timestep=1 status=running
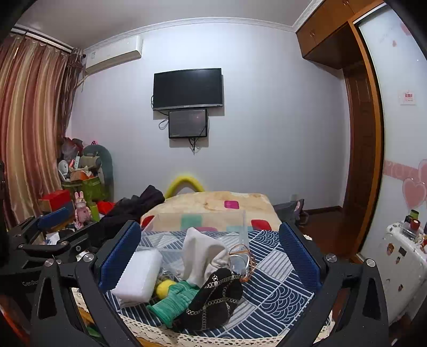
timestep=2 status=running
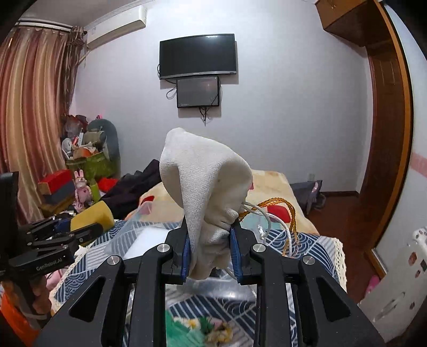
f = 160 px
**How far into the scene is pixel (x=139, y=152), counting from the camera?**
1.70 meters

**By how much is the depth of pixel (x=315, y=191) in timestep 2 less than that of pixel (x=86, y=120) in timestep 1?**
0.28 meters

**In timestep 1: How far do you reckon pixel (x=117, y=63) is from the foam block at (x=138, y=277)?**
2.31 meters

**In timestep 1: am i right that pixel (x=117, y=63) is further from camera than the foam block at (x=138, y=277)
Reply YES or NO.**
YES

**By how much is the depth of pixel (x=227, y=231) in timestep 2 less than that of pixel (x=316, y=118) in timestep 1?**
1.49 meters

